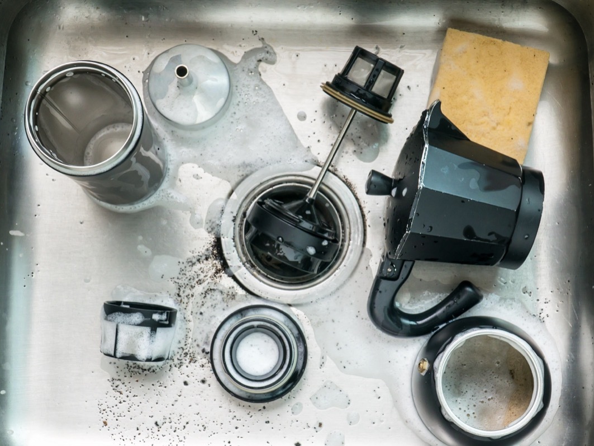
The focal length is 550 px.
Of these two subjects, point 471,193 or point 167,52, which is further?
point 167,52

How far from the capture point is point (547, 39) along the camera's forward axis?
2.18ft

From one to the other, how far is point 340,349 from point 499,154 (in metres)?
0.28

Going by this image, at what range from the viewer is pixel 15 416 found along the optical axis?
25.5 inches

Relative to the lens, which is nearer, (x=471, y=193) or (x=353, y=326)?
(x=471, y=193)

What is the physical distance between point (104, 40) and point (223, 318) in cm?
36

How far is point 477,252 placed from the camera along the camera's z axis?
543mm

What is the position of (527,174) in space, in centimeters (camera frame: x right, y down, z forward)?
(22, -5, 54)

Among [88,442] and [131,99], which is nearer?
[131,99]

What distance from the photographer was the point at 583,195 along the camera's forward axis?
0.65 meters

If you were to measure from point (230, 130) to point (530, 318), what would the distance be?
0.41 meters

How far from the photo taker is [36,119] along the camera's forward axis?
533 mm

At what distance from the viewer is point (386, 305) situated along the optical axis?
0.61 meters

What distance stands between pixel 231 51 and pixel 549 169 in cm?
40

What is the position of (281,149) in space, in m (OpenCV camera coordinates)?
(-0.02, -0.09, 0.65)

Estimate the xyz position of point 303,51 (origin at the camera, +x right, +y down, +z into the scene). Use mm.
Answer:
(7, -203, 658)

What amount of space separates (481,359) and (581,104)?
326 millimetres

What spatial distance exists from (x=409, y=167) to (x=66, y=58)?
1.43ft

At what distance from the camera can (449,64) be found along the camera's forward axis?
628mm

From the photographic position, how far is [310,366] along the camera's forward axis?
64cm

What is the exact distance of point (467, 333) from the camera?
550 millimetres
